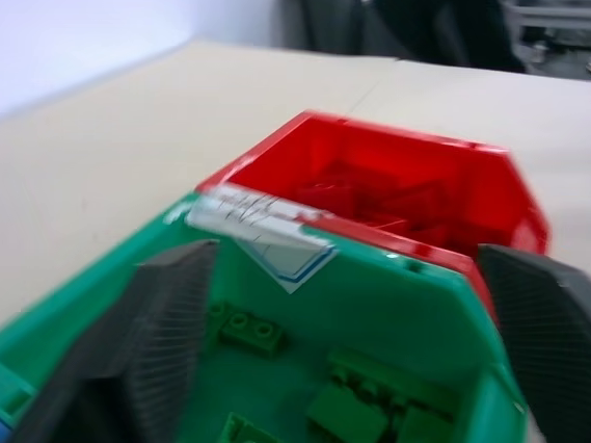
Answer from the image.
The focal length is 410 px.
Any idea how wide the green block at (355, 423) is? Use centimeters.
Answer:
About 2.0 centimeters.
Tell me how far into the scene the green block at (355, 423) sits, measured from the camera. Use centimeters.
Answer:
About 17.4 centimeters.
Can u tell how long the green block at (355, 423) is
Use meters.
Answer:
About 0.032 meters.
